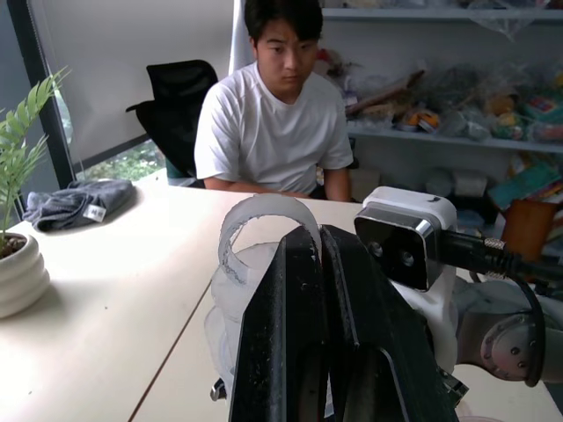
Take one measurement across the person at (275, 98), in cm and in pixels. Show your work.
Actual size: about 41.2 cm
Edges: (206, 95), (343, 101)
Size in pixels = sqrt((343 - 206)^2 + (101 - 95)^2) = 137 px
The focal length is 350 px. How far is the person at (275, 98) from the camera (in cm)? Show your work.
Distance from the camera = focal length * actual size / size in pixels = 350 * 41.2 / 137 = 105.3 cm
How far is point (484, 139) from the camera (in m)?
1.369
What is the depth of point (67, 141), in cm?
94.7
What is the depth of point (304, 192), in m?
1.145
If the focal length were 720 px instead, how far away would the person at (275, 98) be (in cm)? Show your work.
Distance from the camera = focal length * actual size / size in pixels = 720 * 41.2 / 137 = 216.5 cm
